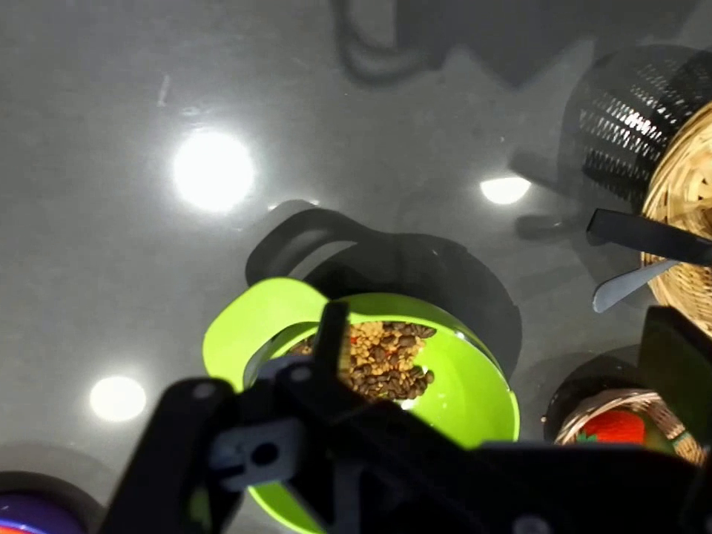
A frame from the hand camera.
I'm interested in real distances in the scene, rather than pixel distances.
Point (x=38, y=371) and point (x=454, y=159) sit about 34.7 centimetres from each other.
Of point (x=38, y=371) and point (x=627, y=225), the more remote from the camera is point (x=38, y=371).
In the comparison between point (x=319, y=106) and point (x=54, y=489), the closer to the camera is point (x=319, y=106).
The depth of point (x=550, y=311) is 43.6 centimetres.
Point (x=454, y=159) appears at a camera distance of 38.1 centimetres.
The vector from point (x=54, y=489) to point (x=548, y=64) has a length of 51.2 centimetres.
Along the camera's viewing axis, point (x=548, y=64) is 35.7 centimetres out.
